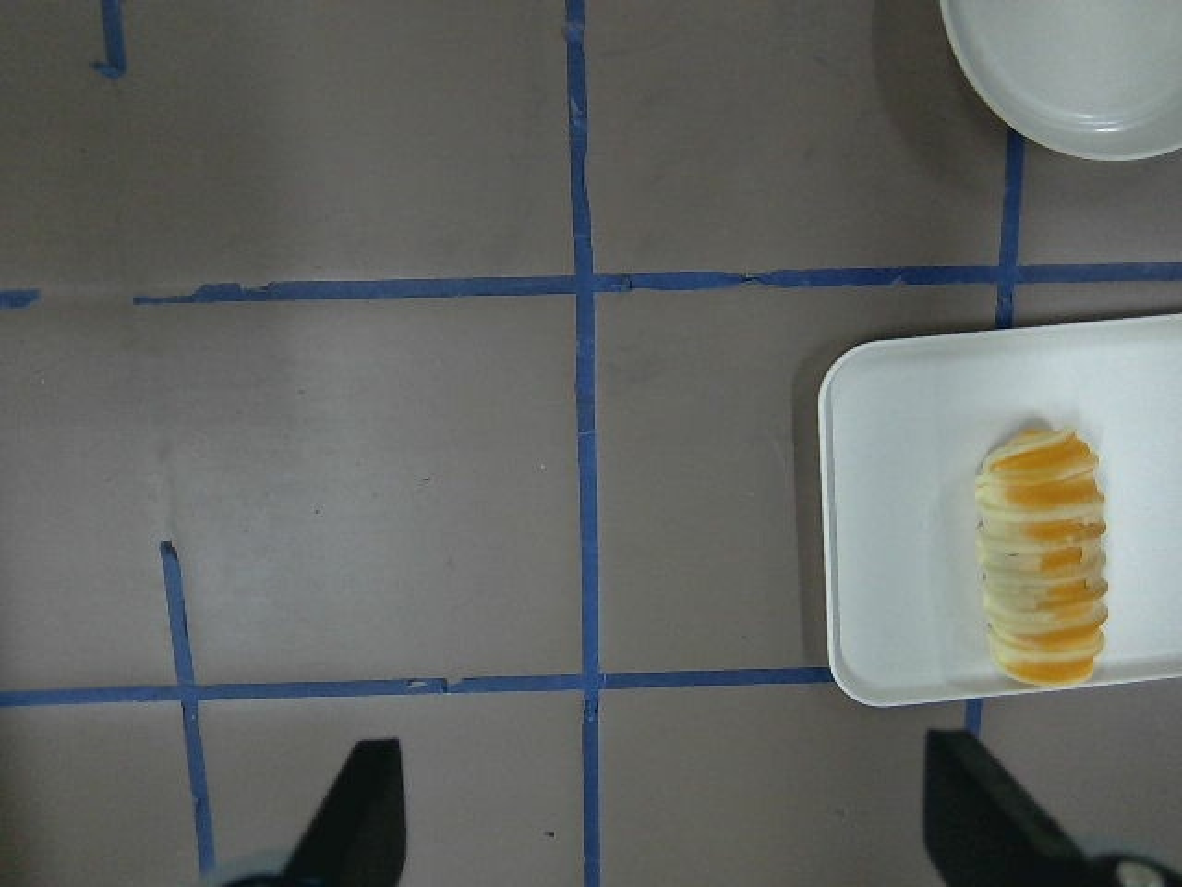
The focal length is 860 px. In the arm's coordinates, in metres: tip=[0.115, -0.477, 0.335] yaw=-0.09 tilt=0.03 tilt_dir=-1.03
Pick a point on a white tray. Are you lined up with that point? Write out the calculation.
White tray: at (905, 536)
Spot straight below the gripper: (607, 464)
Error right in the image ≈ 0.176 m
Error up in the image ≈ -0.047 m
Image right, in the arm's axes = (cos(yaw), sin(yaw)) = (cos(-0.09), sin(-0.09)) = (0.996, -0.090)
Image up, in the arm's axes = (-sin(yaw), cos(yaw)) = (0.090, 0.996)
Move = error right × image right + error up × image up = 0.176 × (0.996, -0.090) + (-0.047) × (0.090, 0.996) = (0.171, -0.063) m
Goal = tip + move = (0.115, -0.477) + (0.171, -0.063) = (0.286, -0.540) m
Distance to move = √(0.171² + (-0.063)²) = 0.182 m
Lined up (within 0.02 m)? 0.182 ≥ 0.02, so no
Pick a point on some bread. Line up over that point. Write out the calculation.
Bread: at (1044, 560)
Spot straight below the gripper: (607, 464)
Error right in the image ≈ 0.238 m
Error up in the image ≈ -0.052 m
Image right, in the arm's axes = (cos(yaw), sin(yaw)) = (cos(-0.09), sin(-0.09)) = (0.996, -0.090)
Image up, in the arm's axes = (-sin(yaw), cos(yaw)) = (0.090, 0.996)
Move = error right × image right + error up × image up = 0.238 × (0.996, -0.090) + (-0.052) × (0.090, 0.996) = (0.232, -0.073) m
Goal = tip + move = (0.115, -0.477) + (0.232, -0.073) = (0.347, -0.550) m
Distance to move = √(0.232² + (-0.073)²) = 0.243 m
Lined up before the move (within 0.02 m)? 0.243 ≥ 0.02, so no
